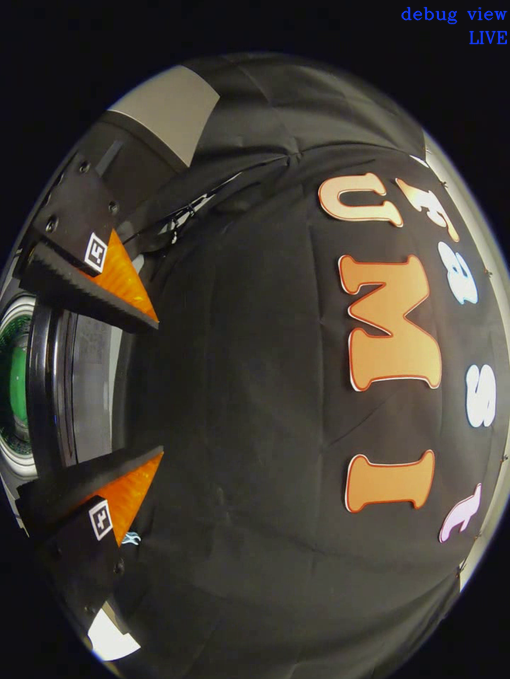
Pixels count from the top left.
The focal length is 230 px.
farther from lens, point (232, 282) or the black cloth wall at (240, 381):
point (232, 282)
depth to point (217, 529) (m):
0.56
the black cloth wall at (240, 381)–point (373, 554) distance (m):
0.73
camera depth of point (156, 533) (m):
0.65
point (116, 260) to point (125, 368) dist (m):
1.10
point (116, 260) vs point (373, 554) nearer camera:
point (116, 260)
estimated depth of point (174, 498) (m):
0.66
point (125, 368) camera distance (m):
0.97
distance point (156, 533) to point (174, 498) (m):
0.28
